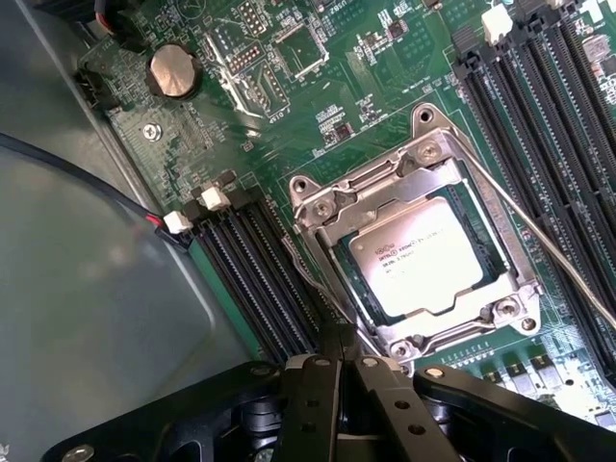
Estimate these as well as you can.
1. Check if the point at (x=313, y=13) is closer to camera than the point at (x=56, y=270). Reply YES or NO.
NO
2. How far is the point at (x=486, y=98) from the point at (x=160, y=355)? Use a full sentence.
Measured point to point, the point at (x=486, y=98) and the point at (x=160, y=355) are 15 cm apart.
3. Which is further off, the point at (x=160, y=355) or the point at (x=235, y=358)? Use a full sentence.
Between the point at (x=235, y=358) and the point at (x=160, y=355), the one that lies farther from the camera is the point at (x=235, y=358).
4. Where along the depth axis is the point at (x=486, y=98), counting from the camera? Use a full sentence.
Seen from the camera, the point at (x=486, y=98) lies at a depth of 14 cm.
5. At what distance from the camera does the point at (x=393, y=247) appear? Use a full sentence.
Relative to the camera, the point at (x=393, y=247) sits at a depth of 15 cm.
